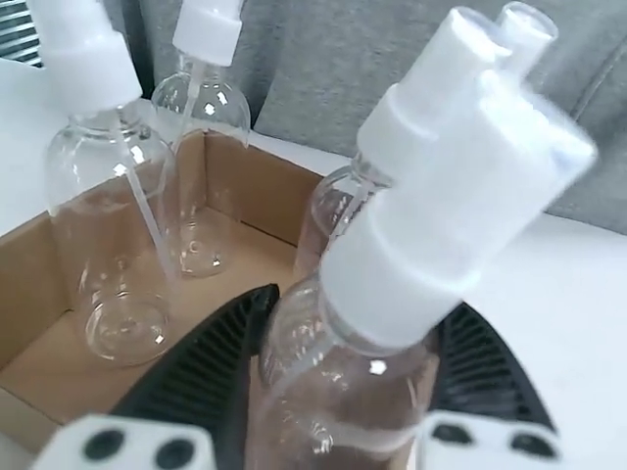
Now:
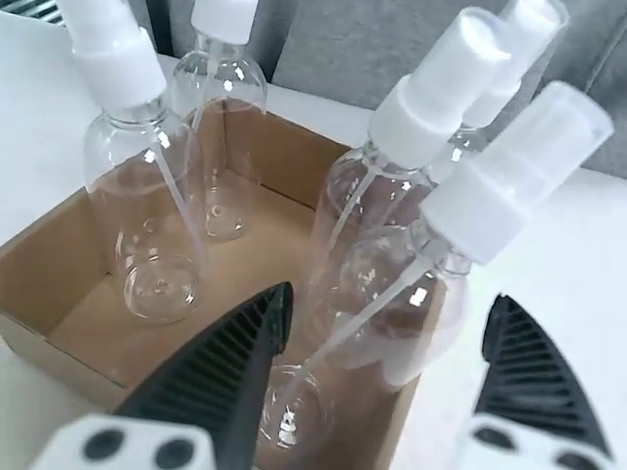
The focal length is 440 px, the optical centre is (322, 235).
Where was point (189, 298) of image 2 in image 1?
[159, 338]
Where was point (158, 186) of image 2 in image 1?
[127, 203]
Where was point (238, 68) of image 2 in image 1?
[220, 92]
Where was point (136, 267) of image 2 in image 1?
[102, 304]
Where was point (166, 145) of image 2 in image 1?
[139, 160]
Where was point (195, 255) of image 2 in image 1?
[167, 287]
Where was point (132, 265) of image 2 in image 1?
[98, 302]
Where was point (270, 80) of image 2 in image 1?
[253, 127]
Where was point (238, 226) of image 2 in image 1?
[216, 263]
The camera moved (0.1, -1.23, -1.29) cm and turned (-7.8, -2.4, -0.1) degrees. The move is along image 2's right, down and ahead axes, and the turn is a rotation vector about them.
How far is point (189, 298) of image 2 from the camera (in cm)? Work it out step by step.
Same point in image 1: (159, 338)
Lens distortion: small
With the camera's turn undone = (159, 338) rotated by (7.8, 2.4, 0.1) degrees = (183, 275)
Shift in y = 275 - 298 = -23 px
Pixels from centre = 275 - 235 = 40 px
Depth = (focal length * move down - pixels from centre * move ahead) / shift = (440 * (-1.23) - 40 * (-1.29)) / (-23) = (-541.2 - (-51.6)) / (-23) = -489.6 / (-23) = 21.3 cm
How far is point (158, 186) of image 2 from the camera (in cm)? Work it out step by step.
Same point in image 1: (127, 203)
Lens distortion: small
With the camera's turn undone = (127, 203) rotated by (7.8, 2.4, 0.1) degrees = (145, 143)
Shift in y = 143 - 186 = -43 px
Pixels from centre = 143 - 235 = -92 px
Depth = (focal length * move down - pixels from centre * move ahead) / shift = (440 * (-1.23) - (-92) * (-1.29)) / (-43) = (-541.2 - 118.68) / (-43) = -659.88 / (-43) = 15.3 cm
